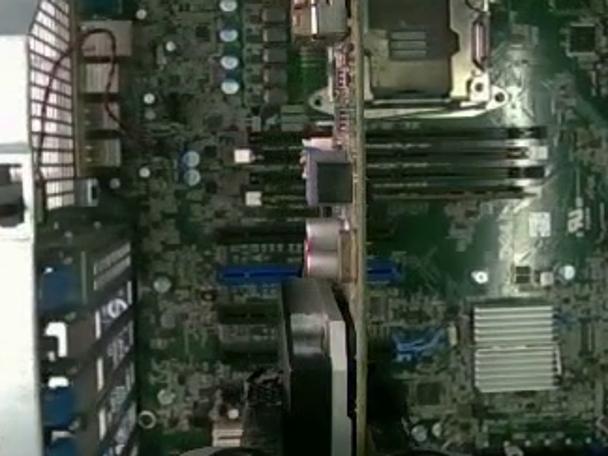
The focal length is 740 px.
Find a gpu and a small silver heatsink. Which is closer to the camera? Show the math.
Gpu: pixel (319, 346), depth ≈ 13.7 cm
Small silver heatsink: pixel (513, 346), depth ≈ 38.2 cm
Compare the depths: 13.7 < 38.2
Closer: gpu
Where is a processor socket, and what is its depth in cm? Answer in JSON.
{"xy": [411, 36], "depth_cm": 37.7}
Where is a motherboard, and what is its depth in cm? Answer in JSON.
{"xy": [571, 158], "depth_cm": 38.5}
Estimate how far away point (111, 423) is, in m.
0.316
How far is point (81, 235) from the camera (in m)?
0.302
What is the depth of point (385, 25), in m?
0.377
